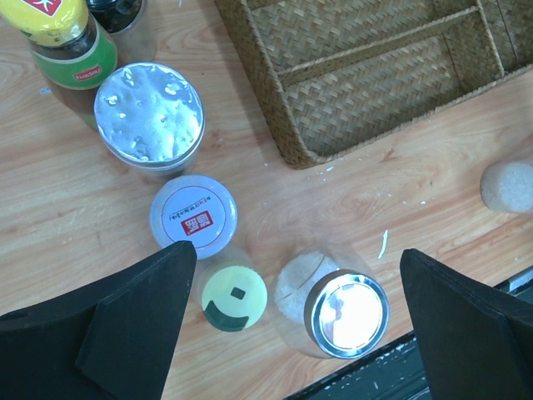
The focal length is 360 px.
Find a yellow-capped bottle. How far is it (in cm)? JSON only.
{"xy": [78, 57], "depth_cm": 17.6}
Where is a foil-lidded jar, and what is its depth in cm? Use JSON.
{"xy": [149, 114], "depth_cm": 19.4}
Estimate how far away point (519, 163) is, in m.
0.425
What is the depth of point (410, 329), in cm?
42.3
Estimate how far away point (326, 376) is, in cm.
39.6
